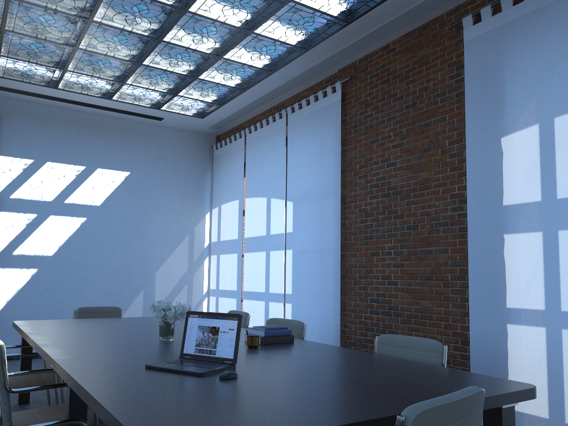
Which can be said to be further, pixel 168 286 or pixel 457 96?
pixel 168 286

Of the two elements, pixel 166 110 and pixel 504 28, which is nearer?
pixel 504 28

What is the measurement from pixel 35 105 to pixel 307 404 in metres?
7.65

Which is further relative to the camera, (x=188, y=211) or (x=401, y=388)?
(x=188, y=211)

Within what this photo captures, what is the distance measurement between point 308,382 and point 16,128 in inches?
284

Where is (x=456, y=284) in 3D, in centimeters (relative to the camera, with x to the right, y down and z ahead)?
(164, 50, 468)

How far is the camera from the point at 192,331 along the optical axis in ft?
9.14

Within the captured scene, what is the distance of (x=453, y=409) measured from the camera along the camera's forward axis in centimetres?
154

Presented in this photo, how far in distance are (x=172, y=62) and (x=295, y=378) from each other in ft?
16.8

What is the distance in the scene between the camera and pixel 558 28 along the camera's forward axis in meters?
3.93

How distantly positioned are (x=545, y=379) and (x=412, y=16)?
365cm

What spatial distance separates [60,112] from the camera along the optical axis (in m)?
7.99

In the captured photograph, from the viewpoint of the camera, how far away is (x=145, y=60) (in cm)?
622

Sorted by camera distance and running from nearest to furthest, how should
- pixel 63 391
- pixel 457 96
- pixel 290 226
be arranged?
pixel 63 391
pixel 457 96
pixel 290 226

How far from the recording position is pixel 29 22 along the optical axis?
5.35 meters

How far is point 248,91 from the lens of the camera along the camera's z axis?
7.19 metres

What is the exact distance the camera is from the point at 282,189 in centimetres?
723

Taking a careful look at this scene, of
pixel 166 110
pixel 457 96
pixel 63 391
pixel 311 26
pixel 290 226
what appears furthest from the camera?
pixel 166 110

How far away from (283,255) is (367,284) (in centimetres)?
173

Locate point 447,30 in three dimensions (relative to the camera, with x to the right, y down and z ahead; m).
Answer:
(1.65, -2.04, 4.95)

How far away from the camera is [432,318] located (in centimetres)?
488

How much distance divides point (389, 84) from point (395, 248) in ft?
6.16

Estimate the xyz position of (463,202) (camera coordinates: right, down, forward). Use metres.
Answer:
(1.71, -0.29, 4.66)
